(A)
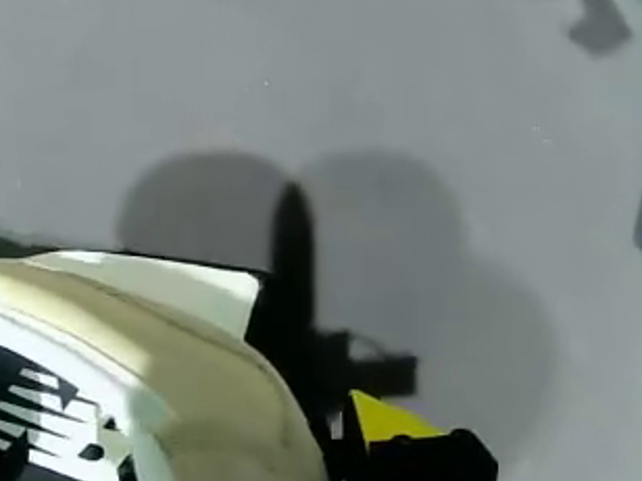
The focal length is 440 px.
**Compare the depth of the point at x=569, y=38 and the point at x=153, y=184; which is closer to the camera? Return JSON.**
{"answer": "point at x=153, y=184"}

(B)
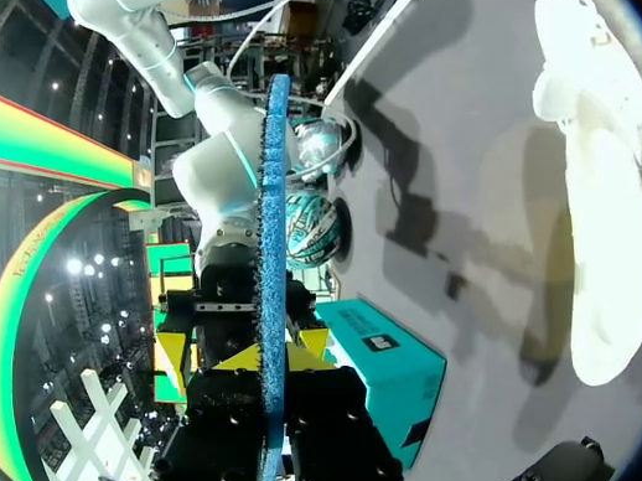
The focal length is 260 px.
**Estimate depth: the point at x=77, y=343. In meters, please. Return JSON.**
{"answer_m": 3.216}

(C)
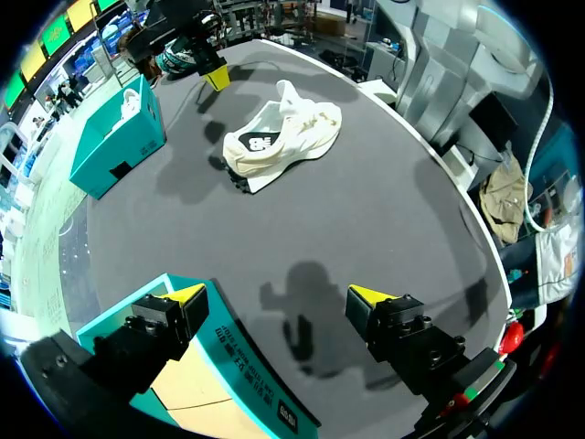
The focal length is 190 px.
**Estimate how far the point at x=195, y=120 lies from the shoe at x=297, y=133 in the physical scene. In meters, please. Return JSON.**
{"answer_m": 0.345}

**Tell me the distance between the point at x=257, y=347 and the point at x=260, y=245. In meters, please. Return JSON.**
{"answer_m": 0.183}

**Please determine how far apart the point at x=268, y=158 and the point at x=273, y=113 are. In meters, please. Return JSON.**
{"answer_m": 0.095}

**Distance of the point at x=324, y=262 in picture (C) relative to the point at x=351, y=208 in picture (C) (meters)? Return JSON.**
{"answer_m": 0.117}

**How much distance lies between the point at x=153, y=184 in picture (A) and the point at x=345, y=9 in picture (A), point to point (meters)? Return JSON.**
{"answer_m": 0.104}

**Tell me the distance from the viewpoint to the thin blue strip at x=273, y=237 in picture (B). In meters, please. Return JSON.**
{"answer_m": 0.072}

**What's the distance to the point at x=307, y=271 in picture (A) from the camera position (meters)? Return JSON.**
{"answer_m": 0.159}

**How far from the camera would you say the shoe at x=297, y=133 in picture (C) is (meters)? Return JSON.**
{"answer_m": 0.319}

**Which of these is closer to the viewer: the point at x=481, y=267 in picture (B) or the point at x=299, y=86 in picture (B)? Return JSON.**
{"answer": "point at x=481, y=267 in picture (B)"}

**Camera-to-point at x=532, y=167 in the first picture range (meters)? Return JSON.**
{"answer_m": 0.172}

